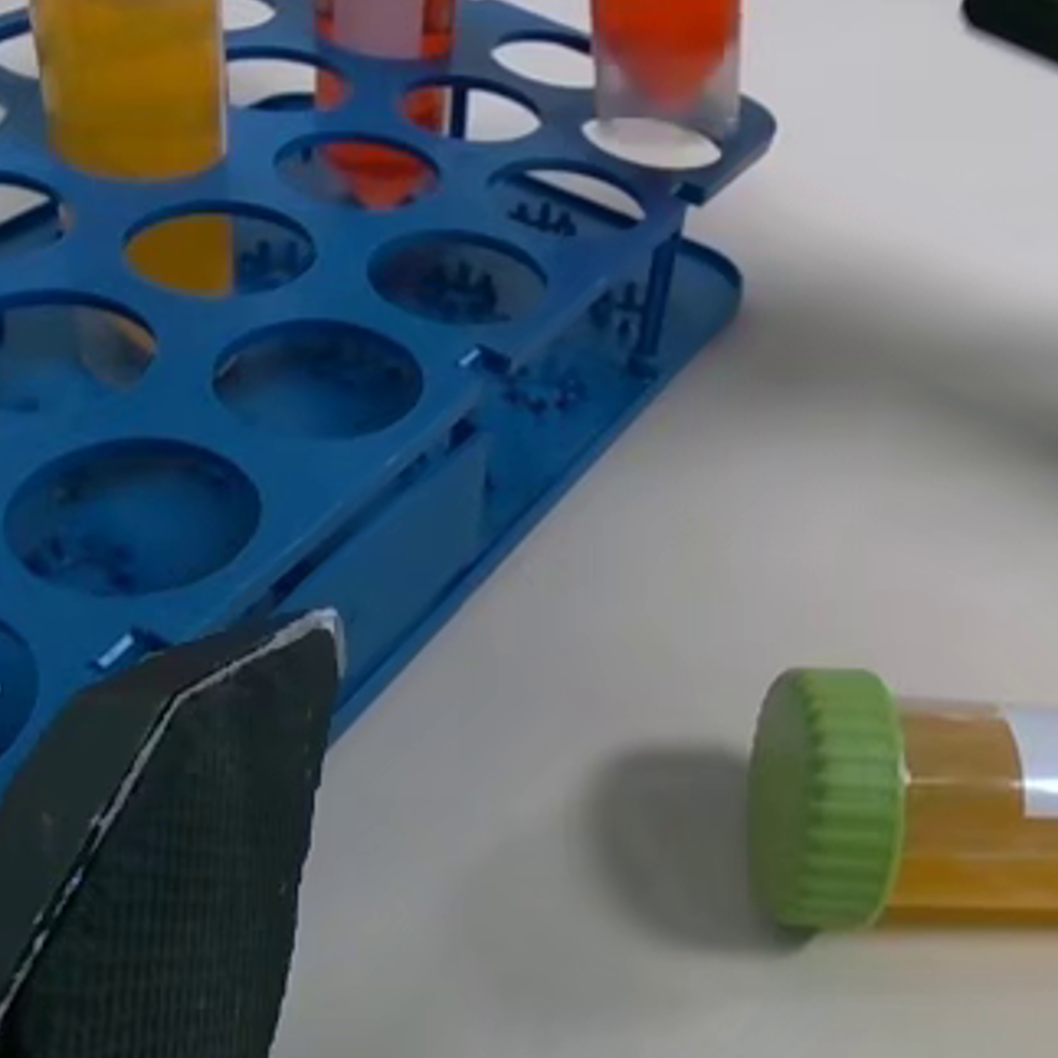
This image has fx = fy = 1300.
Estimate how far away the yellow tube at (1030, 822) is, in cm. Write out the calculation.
Real size ≈ 3.1 cm
Opposite edges: (1030, 709), (1030, 925)
Size in pixels = 925 − 709 = 216 px
Depth = focal length × real size ÷ size in pixels = 1300 × 3.1 ÷ 216 = 18.7 cm
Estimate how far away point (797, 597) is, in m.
0.23
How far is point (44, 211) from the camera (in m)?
0.24
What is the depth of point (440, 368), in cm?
18.9
